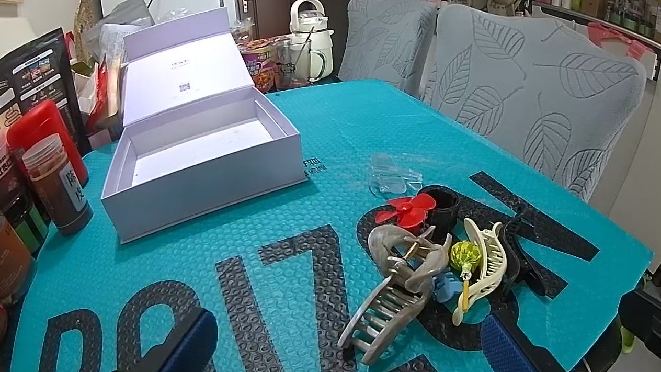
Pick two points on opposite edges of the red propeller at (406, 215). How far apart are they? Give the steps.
Real size ≈ 4.9 cm
Edges: (376, 222), (433, 209)
Size in pixels = √((433 − 376)² + (222 − 209)²) = 58 px
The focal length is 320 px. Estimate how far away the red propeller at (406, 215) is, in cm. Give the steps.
Depth = focal length × real size ÷ size in pixels = 320 × 4.9 ÷ 58 = 27.0 cm
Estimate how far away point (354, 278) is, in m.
0.249
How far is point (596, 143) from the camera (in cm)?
36.1
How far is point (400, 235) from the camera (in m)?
0.211
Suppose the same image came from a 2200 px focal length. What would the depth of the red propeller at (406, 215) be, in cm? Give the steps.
Depth = focal length × real size ÷ size in pixels = 2200 × 4.9 ÷ 58 = 185.9 cm
